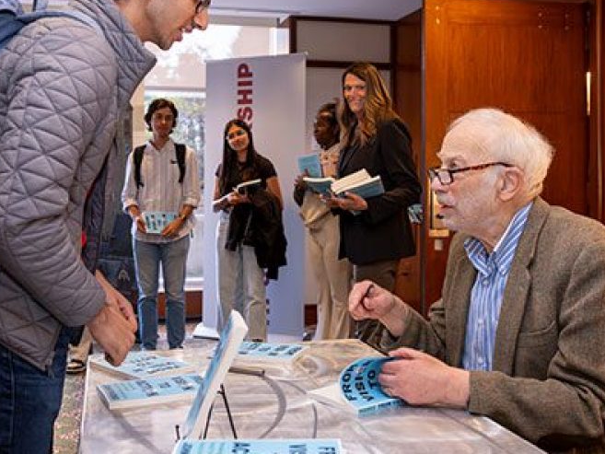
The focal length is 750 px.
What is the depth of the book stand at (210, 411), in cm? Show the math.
Opposite edges: (175, 429), (236, 429)
Actual size: about 9.8 cm
Size in the image = 236 - 175 = 61 px
Depth = focal length * actual size / size in the image = 750 * 9.8 / 61 = 120.5 cm
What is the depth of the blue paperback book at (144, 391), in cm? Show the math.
Opposite edges: (98, 392), (202, 379)
Actual size: about 18.6 cm
Size in the image = sqrt((202 - 98)^2 + (392 - 379)^2) = 105 px
Depth = focal length * actual size / size in the image = 750 * 18.6 / 105 = 132.9 cm
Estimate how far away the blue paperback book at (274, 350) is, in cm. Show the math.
Opposite edges: (238, 350), (300, 352)
Actual size: about 13.4 cm
Size in the image = sqrt((300 - 238)^2 + (352 - 350)^2) = 62 px
Depth = focal length * actual size / size in the image = 750 * 13.4 / 62 = 162.1 cm
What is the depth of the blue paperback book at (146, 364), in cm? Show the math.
Opposite edges: (89, 365), (191, 366)
Actual size: about 21.4 cm
Size in the image = sqrt((191 - 89)^2 + (366 - 365)^2) = 102 px
Depth = focal length * actual size / size in the image = 750 * 21.4 / 102 = 157.4 cm
